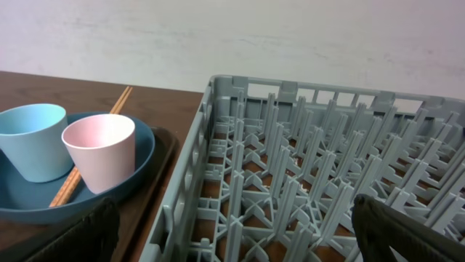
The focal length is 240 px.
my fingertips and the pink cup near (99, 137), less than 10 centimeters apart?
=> No.
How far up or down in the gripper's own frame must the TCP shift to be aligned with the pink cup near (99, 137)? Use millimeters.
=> Down 65 millimeters.
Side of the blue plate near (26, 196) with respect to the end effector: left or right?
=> Left.
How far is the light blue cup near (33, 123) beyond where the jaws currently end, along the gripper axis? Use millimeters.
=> 212 millimeters.
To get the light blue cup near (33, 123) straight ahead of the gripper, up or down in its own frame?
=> Down.
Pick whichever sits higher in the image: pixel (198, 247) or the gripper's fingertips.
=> The gripper's fingertips.
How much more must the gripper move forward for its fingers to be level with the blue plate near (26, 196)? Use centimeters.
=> 15.2 centimeters.
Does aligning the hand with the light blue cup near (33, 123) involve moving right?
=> No.
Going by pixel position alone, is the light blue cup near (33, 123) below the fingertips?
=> No.
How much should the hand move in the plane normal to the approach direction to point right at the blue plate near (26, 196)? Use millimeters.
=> Left 250 millimeters, down 122 millimeters.
